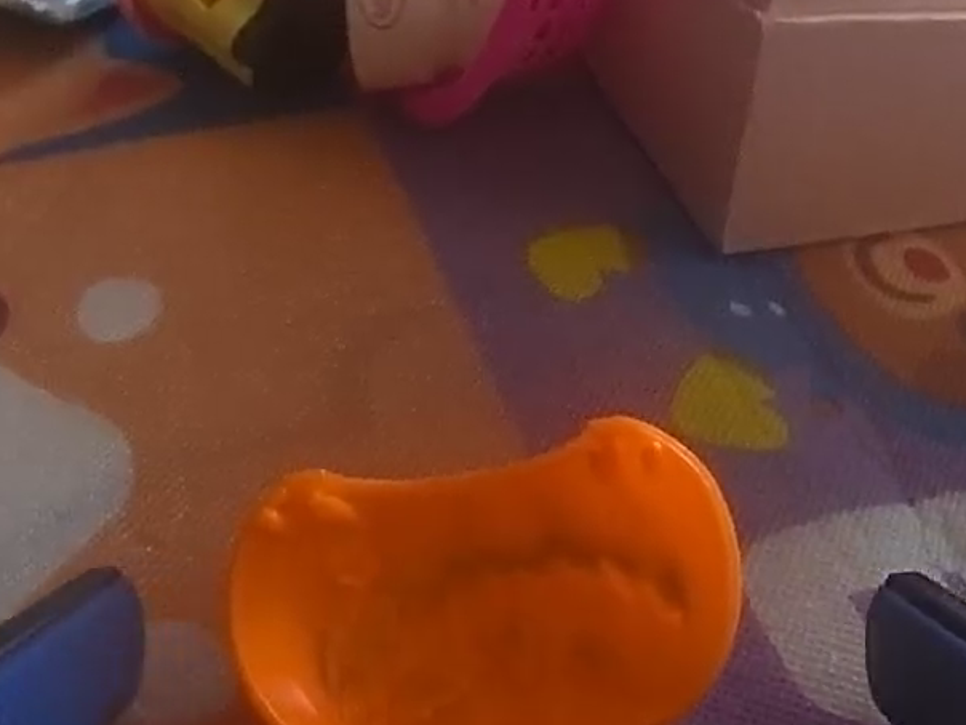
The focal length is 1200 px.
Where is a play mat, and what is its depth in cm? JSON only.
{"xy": [16, 263], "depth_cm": 22.4}
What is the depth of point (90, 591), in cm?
12.9
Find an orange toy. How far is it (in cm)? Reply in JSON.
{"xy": [488, 626], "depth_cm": 13.4}
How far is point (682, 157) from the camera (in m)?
0.239
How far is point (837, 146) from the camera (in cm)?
22.3
